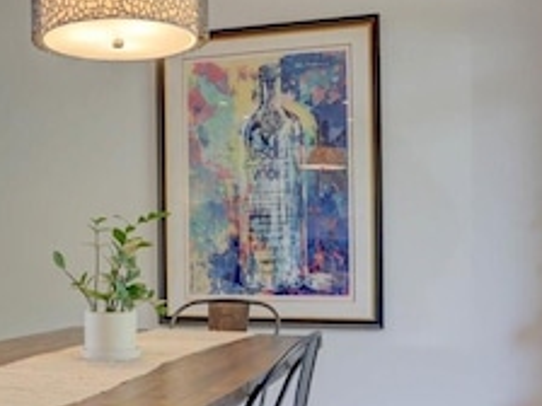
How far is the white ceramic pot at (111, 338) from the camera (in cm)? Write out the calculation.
Edge pixels: (83, 335), (137, 335)
True span: about 15.5 cm
Span in pixels = 137 - 83 = 54 px
Focal length: about 800 px
Distance = focal length * true span / span in pixels = 800 * 15.5 / 54 = 229.6 cm
